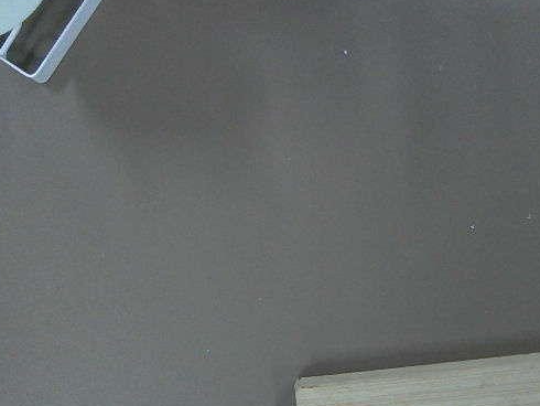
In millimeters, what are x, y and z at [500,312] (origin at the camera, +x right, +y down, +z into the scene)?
(143, 68, 313)

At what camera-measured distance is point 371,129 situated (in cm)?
31.8

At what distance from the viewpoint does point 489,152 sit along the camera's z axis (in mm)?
317

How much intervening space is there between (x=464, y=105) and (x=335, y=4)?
0.333 feet

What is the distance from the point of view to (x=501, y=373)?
299mm

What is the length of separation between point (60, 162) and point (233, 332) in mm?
150

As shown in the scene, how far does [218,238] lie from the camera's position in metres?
0.318

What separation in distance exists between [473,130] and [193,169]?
0.575 feet

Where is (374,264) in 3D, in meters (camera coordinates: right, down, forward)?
(0.065, 0.038, 0.315)

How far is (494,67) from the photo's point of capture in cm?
31.8

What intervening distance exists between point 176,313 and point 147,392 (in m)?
0.052

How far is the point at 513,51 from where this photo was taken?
0.318 metres

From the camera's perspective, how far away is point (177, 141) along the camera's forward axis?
0.320 m

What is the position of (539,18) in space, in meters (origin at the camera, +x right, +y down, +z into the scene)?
(0.168, -0.115, 0.319)

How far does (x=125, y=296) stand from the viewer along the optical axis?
1.042 ft

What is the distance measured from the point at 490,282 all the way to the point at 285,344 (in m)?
0.133

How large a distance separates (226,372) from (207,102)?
168 mm

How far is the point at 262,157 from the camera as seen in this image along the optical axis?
1.047 feet
